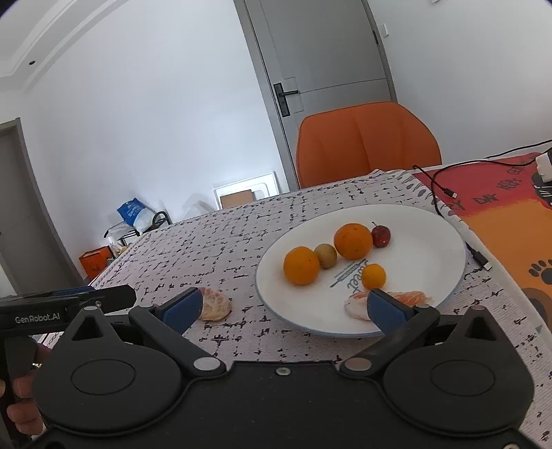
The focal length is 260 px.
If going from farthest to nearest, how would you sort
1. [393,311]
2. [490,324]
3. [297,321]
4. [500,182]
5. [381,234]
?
[500,182] → [381,234] → [297,321] → [393,311] → [490,324]

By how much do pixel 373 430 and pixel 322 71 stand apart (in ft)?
5.866

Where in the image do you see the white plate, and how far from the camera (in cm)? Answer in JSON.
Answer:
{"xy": [414, 225], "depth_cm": 26.5}

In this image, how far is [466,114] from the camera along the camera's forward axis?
0.792 metres

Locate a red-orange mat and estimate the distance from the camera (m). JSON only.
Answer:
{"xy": [500, 214], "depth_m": 0.274}

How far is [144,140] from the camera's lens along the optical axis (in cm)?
170.6

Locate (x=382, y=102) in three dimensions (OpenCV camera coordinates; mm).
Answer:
(337, -428, 764)

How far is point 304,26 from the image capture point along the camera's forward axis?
1319mm

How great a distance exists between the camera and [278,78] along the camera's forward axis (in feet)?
4.890

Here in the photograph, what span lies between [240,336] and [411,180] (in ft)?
1.286

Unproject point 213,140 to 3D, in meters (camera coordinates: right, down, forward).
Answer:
(-0.499, -0.618, 1.700)

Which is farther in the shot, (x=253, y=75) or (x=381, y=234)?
(x=253, y=75)

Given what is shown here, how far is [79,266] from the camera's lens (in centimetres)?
214.8

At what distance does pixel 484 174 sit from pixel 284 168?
1.443m

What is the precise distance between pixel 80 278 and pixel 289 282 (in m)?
2.951

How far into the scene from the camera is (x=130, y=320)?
0.073 m

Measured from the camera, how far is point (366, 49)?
1.358 meters

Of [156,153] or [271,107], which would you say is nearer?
[271,107]

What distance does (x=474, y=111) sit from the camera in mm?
731

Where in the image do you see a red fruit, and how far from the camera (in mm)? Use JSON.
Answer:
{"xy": [380, 236], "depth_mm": 274}

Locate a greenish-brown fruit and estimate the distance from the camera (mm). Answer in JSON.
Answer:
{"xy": [326, 256], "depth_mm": 270}
